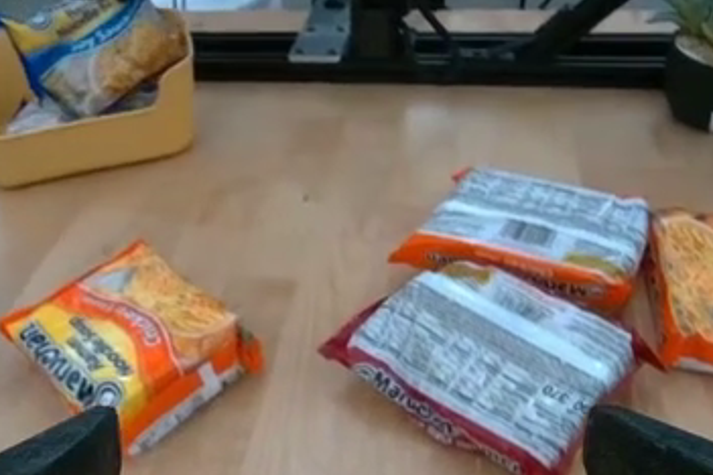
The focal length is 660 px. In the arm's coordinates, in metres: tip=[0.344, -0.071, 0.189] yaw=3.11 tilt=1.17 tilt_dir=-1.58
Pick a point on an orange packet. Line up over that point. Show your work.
Orange packet: at (128, 342)
Spot straight below the gripper: below the image
Offset right in the image ≈ -0.110 m
Offset up in the image ≈ 0.191 m
Image right, in the arm's axes = (cos(yaw), sin(yaw)) = (cos(3.11), sin(3.11)) = (-1.000, 0.032)
Image up, in the arm's axes = (-sin(yaw), cos(yaw)) = (-0.032, -1.000)
Move = offset right × image right + offset up × image up = -0.110 × (-1.000, 0.032) + 0.191 × (-0.032, -1.000) = (0.104, -0.195) m
Target = tip + move = (0.344, -0.071) + (0.104, -0.195) = (0.448, -0.266) m
Distance to move = √(0.104² + (-0.195)²) = 0.221 m
Lined up already (within 0.02 m)? 0.221 ≥ 0.02, so no
